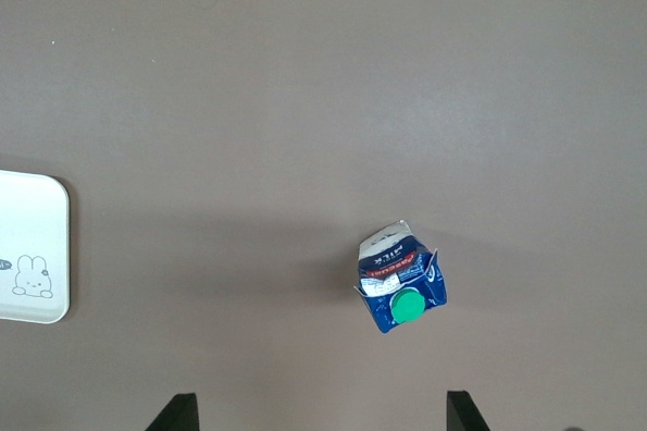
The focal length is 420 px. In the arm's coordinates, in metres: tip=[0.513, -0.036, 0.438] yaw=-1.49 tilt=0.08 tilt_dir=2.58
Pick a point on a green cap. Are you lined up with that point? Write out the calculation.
Green cap: at (407, 303)
Going straight down, the gripper lands at: (354, 233)
Error right in the picture ≈ 0.055 m
Error up in the picture ≈ -0.037 m
Picture right, in the arm's axes = (cos(yaw), sin(yaw)) = (cos(-1.49), sin(-1.49)) = (0.081, -0.997)
Picture up, in the arm's axes = (-sin(yaw), cos(yaw)) = (0.997, 0.081)
Move = error right · picture right + error up · picture up = 0.055 · (0.081, -0.997) + (-0.037) · (0.997, 0.081) = (-0.032, -0.058) m
Target = tip + move = (0.513, -0.036) + (-0.032, -0.058) = (0.481, -0.094) m
Length of the move = √((-0.032)² + (-0.058)²) = 0.066 m
Lined up (within 0.02 m)? 0.066 ≥ 0.02, so no
